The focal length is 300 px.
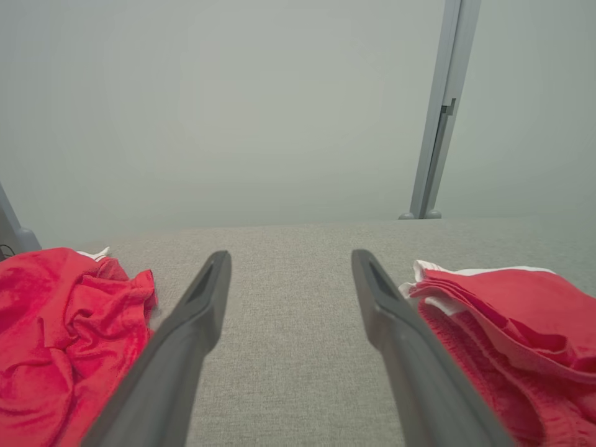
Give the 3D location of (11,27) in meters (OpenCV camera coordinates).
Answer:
(-0.531, -0.364, 0.548)

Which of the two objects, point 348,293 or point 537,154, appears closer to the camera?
point 348,293

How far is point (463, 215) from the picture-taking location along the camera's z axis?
2.605 feet

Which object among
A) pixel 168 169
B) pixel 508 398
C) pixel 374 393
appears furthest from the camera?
pixel 168 169

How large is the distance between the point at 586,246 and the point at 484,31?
1.531 ft

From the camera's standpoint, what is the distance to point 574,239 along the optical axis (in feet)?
1.28

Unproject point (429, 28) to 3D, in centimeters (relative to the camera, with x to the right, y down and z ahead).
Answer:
(25.1, -37.3, 59.0)

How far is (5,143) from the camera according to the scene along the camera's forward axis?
2.112 feet

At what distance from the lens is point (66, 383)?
0.21 metres

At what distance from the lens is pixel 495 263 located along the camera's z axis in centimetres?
33.6

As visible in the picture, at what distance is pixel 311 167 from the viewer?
70.6 centimetres

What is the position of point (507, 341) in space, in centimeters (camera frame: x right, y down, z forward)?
(11.3, 6.4, 15.9)

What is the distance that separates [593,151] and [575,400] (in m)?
0.84

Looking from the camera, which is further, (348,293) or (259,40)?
(259,40)

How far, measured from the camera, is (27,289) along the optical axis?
29.0cm

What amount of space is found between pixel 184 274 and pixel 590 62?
892 millimetres

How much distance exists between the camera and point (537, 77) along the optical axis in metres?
0.64

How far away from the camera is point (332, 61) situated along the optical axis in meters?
0.61

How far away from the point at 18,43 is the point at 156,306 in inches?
24.97

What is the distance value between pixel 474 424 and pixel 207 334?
61mm

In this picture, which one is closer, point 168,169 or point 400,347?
point 400,347

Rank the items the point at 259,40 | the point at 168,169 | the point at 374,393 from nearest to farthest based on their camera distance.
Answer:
the point at 374,393 → the point at 259,40 → the point at 168,169

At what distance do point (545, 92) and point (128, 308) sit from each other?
86.5 centimetres
